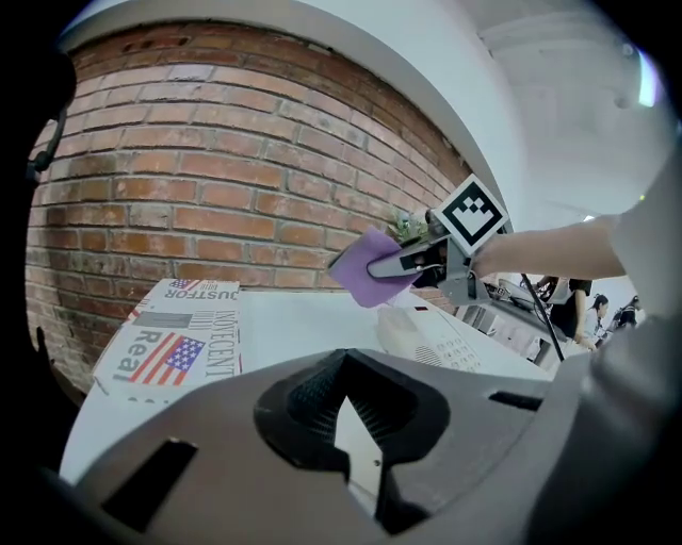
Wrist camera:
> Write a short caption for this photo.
A hand-held gripper with a marker holds a purple item over a white table beside a brick wall.
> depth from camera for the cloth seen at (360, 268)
Looks like 26.4 centimetres.
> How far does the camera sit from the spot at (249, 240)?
That's 33.4 centimetres.
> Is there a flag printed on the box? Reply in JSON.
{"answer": "yes"}
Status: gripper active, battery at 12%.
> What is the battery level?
The battery is at 12%.
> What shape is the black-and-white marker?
Roughly square, tilted like a diamond
